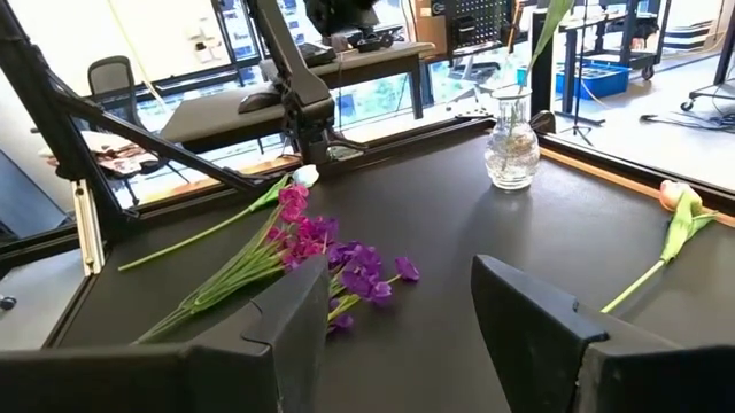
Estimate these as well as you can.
Which way should I jog the tool to line it up with the stem near 647,275, left or right? Answer in a sentence. Answer: With respect to the fingers, the stem near 647,275 is located on the right.
What's the approach-axis offset to the stem near 647,275 from the fingertips? Report lengths in metres. A rough figure will do. Answer in a sentence. Answer: The approach-axis offset between the TCP and the stem near 647,275 is 0.20m.
